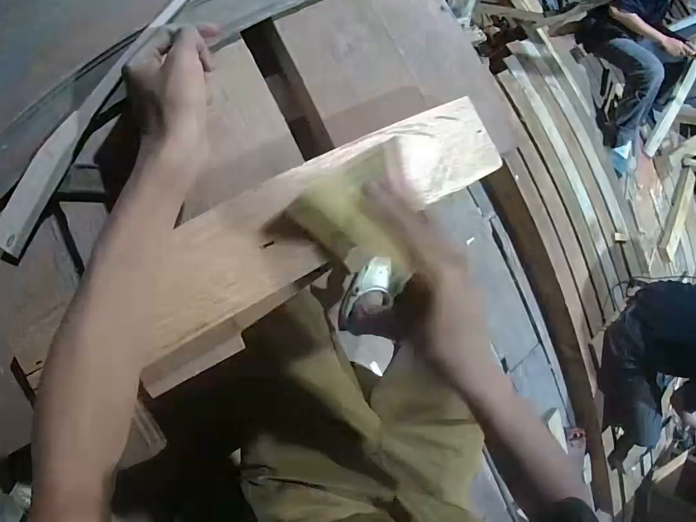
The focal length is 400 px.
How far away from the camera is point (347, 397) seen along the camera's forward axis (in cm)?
49.6

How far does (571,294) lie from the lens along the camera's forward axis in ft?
3.832

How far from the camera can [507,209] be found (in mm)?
1164

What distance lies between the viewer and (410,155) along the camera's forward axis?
1.095 ft

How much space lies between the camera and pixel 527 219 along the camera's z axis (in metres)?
1.141

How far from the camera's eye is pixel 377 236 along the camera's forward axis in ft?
0.950

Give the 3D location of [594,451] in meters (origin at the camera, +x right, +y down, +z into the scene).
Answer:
(1.082, 0.763, 1.327)

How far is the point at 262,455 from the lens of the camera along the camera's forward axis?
16.70 inches

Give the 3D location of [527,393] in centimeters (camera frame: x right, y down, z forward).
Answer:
(63.9, 44.3, 125.1)

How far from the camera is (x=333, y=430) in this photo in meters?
0.455

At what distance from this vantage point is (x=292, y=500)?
1.299ft

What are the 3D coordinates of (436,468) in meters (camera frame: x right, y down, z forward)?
(0.120, 0.261, 0.456)
